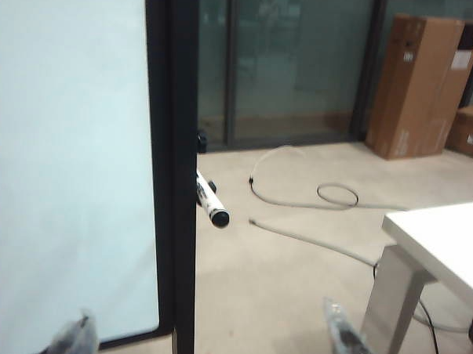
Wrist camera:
Straight-line range from the fingertips to the pen at 209,199: 21.3cm.
